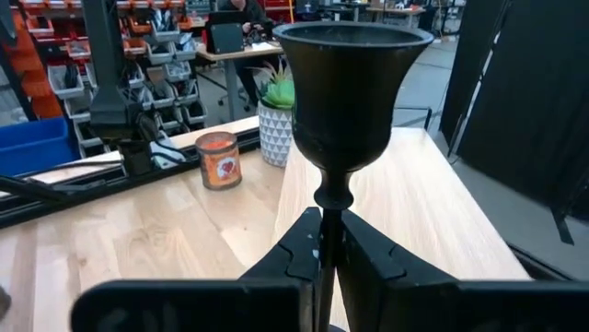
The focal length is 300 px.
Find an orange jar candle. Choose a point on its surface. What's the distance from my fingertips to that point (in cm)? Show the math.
Where the fingertips would meet: at (324, 218), depth ≈ 10.9 cm
Orange jar candle: at (217, 148), depth ≈ 52.4 cm
Ahead = object depth − fingertip depth = 52.4 − 10.9 = 41.5 cm
Right of the fingertips ≈ -14.9 cm
Down from the fingertips ≈ -5.2 cm
Straight-line distance = √(ahead² + right² + down²) = √(41.5² + (-14.9)² + (-5.2)²) = 44.4 cm
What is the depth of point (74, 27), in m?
1.758
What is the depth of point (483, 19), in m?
2.037
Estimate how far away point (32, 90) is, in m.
1.988
